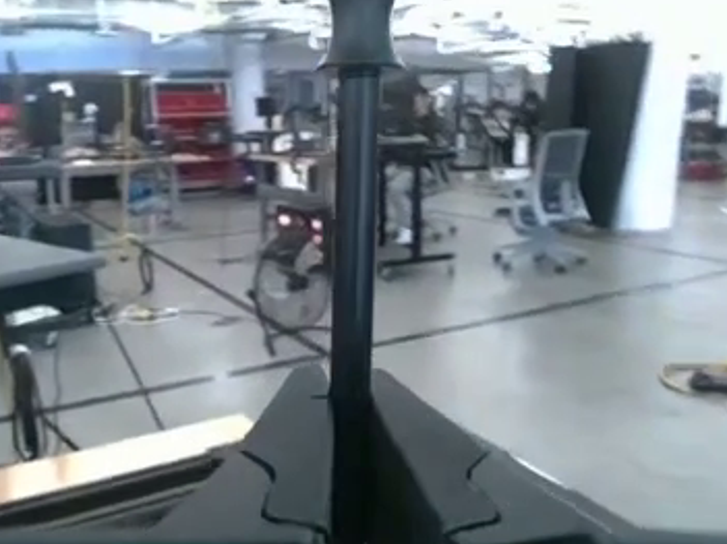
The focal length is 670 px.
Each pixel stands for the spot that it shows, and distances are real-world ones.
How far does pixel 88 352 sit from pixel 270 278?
3.495 feet

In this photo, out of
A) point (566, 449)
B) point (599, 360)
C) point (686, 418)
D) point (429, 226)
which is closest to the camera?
point (566, 449)

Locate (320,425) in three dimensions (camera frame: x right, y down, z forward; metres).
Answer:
(-0.005, 0.018, 0.081)

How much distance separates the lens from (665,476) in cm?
236.7

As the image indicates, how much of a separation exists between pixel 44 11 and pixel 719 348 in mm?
4662

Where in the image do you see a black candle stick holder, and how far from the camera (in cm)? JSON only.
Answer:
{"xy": [344, 216], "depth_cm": 9.4}

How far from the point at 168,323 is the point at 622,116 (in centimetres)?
351.9

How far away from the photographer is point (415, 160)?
490.1 cm

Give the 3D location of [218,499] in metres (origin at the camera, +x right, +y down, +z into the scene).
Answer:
(-0.014, 0.022, 0.062)

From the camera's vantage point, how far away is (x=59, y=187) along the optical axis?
481.5cm

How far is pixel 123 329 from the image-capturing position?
12.339ft

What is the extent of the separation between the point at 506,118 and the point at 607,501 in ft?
12.07

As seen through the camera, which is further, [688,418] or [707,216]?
[707,216]

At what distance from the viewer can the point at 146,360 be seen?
3.32m

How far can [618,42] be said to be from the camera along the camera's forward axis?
4.98 metres

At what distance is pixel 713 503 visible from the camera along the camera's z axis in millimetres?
2219

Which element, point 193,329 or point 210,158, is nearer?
point 193,329

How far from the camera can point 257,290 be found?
12.240 ft
